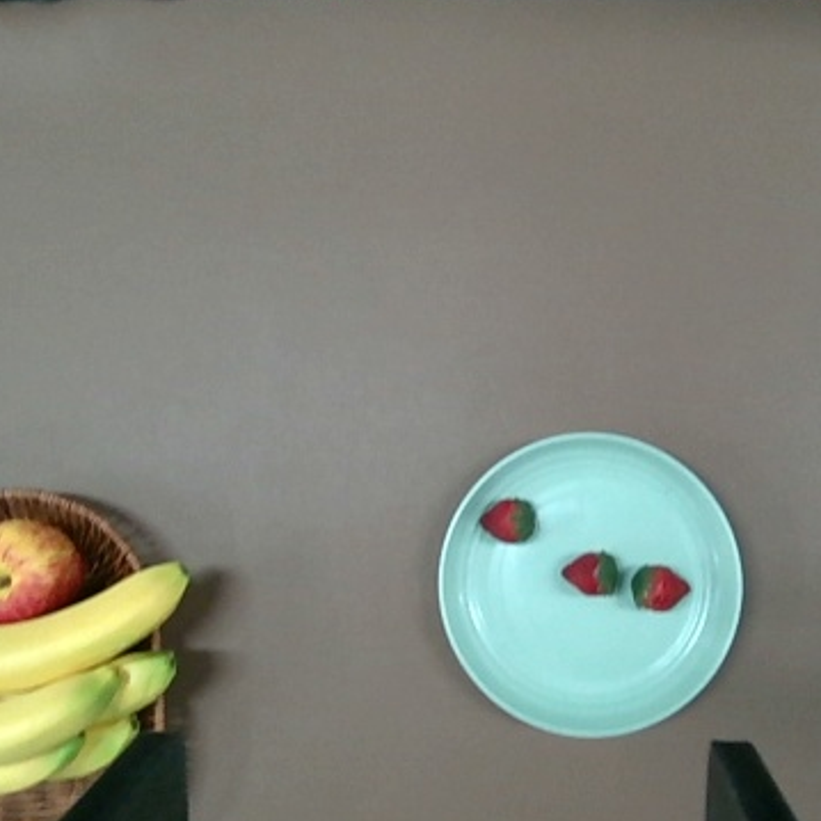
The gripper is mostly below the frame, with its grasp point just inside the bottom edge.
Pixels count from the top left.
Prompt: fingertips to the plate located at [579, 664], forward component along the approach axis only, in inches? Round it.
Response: approximately 17 in

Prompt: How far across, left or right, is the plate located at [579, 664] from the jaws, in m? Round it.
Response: 0.06 m right

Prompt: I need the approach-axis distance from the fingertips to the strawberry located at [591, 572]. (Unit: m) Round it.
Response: approximately 0.41 m

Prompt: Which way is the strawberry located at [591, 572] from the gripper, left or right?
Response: right

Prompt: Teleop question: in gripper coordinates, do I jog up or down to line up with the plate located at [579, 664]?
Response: down

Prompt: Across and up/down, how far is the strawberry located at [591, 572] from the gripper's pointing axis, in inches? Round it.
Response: 3 in right, 2 in down

